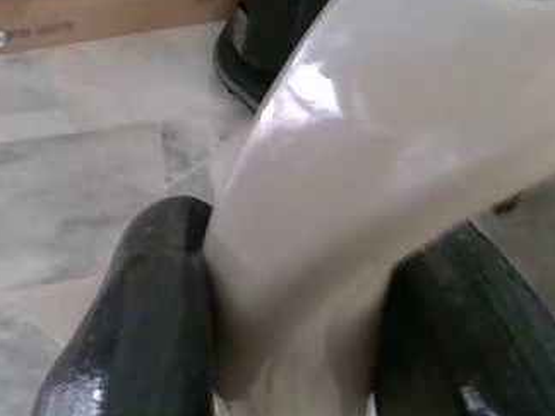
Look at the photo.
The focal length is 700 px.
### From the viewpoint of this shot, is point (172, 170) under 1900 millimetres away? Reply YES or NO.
YES.

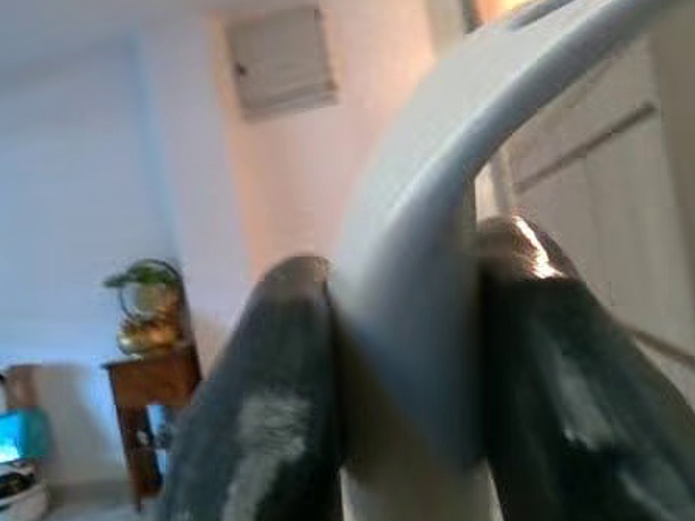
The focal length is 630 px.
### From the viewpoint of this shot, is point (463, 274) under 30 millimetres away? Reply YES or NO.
NO.

